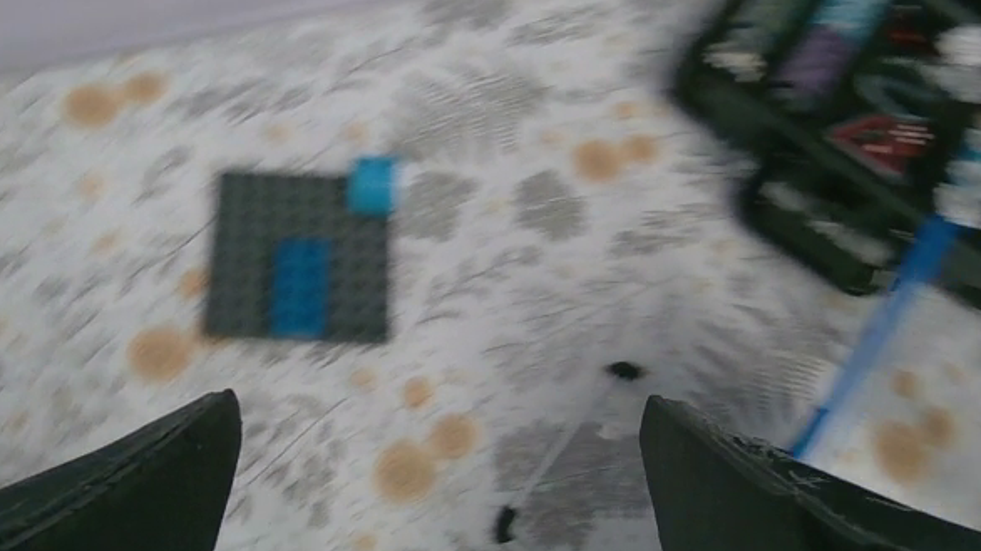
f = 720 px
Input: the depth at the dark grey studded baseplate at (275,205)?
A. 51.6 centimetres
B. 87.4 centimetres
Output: A. 51.6 centimetres
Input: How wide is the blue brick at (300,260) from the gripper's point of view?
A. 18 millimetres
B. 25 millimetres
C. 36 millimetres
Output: C. 36 millimetres
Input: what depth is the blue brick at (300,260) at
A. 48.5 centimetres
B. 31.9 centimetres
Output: A. 48.5 centimetres
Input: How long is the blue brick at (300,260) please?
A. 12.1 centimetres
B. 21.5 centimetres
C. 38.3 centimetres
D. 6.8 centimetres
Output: D. 6.8 centimetres
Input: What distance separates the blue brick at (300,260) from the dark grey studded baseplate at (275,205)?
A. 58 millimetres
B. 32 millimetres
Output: A. 58 millimetres
